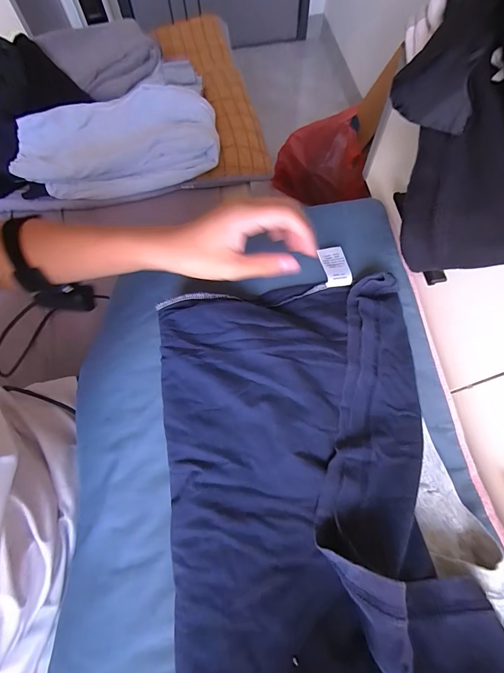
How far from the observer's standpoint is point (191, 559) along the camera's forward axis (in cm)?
26.1

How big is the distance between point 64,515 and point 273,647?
0.786 feet

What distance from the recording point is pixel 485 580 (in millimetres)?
254

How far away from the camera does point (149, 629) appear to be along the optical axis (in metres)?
0.26

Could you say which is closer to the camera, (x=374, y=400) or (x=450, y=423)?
(x=374, y=400)

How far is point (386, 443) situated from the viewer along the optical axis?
29.9cm

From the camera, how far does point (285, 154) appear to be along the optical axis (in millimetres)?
1380

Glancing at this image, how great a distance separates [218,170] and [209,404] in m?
0.57

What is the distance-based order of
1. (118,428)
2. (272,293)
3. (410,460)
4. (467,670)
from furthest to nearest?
1. (272,293)
2. (118,428)
3. (410,460)
4. (467,670)

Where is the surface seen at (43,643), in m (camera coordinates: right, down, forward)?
(-0.198, 0.293, 0.300)

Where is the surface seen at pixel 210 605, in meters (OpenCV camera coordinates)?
(-0.032, 0.210, 0.247)

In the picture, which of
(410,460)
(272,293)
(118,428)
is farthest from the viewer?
(272,293)

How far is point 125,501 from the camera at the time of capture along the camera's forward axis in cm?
30.1

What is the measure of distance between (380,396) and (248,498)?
15.9cm

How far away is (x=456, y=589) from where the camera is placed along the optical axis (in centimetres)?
24.7

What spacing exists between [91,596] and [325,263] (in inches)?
15.95

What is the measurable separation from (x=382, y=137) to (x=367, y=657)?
0.60m

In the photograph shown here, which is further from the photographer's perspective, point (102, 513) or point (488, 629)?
point (102, 513)

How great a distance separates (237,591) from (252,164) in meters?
0.76

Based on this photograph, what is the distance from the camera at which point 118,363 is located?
35.7cm

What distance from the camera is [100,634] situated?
267 millimetres

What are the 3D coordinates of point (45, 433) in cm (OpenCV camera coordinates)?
(-24.3, 11.4, 37.1)

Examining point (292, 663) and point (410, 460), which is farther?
point (410, 460)
